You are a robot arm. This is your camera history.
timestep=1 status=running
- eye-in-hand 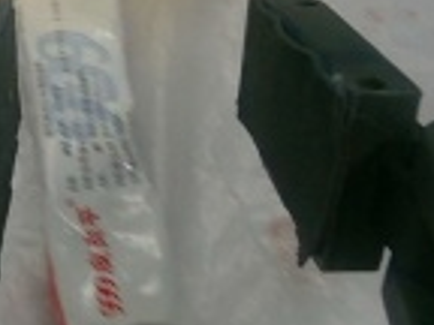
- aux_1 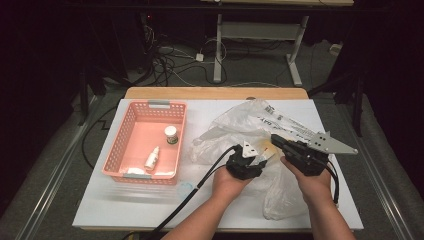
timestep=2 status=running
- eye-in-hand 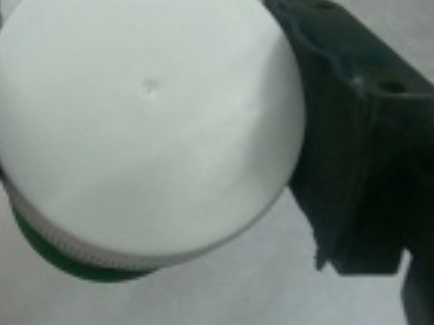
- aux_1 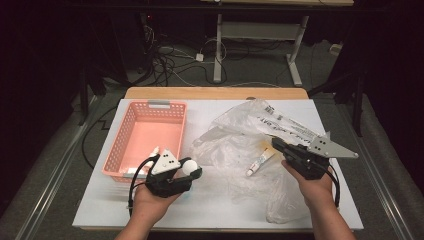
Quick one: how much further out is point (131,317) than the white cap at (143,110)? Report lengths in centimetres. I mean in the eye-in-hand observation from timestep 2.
The range offset of point (131,317) beyond the white cap at (143,110) is 13.6 centimetres.
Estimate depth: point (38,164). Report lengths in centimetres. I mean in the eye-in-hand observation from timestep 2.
The image puts point (38,164) at a depth of 7.0 centimetres.
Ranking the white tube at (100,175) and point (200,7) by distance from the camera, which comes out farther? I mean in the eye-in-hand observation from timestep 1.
When the white tube at (100,175) and point (200,7) are compared by camera distance, the farther is point (200,7).
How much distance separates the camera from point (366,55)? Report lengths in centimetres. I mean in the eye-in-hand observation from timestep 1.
Point (366,55) sits 9.1 centimetres from the camera.
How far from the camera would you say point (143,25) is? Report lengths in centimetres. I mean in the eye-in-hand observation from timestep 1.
Measured from the camera, point (143,25) is 15.9 centimetres away.
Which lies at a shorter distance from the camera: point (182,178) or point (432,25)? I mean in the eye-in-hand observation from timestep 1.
Of point (182,178) and point (432,25), the lower depth value goes to point (182,178).
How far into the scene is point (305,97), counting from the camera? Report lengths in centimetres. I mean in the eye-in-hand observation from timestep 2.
From the lens, point (305,97) is about 7.8 centimetres away.
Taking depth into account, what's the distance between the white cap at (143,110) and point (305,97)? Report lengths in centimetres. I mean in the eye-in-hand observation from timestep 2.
The white cap at (143,110) and point (305,97) are 1.9 centimetres apart.
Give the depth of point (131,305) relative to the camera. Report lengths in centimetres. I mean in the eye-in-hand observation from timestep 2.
Looking through the camera, point (131,305) is about 21.0 centimetres away.
